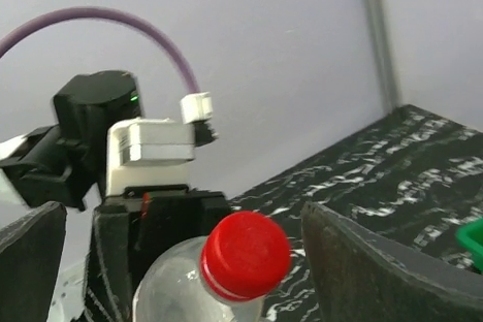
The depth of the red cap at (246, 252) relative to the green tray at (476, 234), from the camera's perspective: closer.
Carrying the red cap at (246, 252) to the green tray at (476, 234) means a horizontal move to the right in the frame.
